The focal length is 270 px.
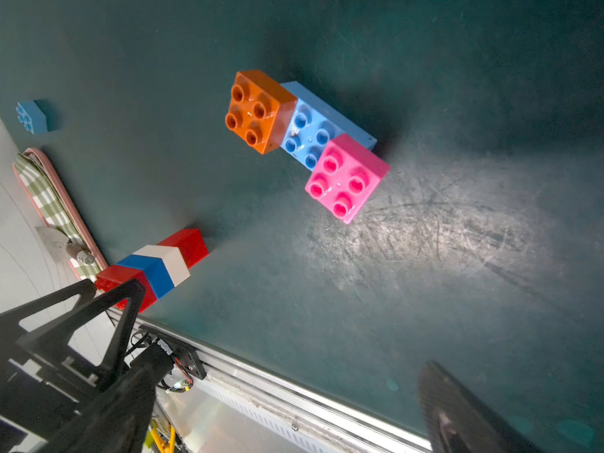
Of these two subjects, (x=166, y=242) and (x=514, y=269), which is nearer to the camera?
(x=514, y=269)

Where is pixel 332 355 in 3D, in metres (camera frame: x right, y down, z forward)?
(0.028, 0.118, 0.269)

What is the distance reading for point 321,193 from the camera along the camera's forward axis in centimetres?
15.3

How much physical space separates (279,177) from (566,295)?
180 mm

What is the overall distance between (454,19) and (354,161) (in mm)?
72

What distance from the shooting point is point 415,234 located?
18.0cm

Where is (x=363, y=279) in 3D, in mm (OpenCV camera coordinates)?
(46, 38, 214)

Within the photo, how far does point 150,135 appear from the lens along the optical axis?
10.84 inches

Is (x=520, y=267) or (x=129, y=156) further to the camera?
(x=129, y=156)

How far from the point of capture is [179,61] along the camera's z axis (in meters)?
0.217

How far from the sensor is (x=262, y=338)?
323mm

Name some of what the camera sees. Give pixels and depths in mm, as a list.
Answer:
- pink brick [348, 178]: 143 mm
- orange brick [260, 109]: 152 mm
- light blue brick [317, 128]: 162 mm

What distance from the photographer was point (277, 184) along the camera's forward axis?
0.218m

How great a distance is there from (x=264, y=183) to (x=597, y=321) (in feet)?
0.688

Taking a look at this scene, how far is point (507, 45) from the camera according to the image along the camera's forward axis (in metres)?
0.126

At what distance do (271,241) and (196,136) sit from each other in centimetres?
11.3

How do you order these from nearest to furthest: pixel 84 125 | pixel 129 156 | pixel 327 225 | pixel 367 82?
pixel 367 82 → pixel 327 225 → pixel 129 156 → pixel 84 125

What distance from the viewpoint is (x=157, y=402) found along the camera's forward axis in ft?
2.595
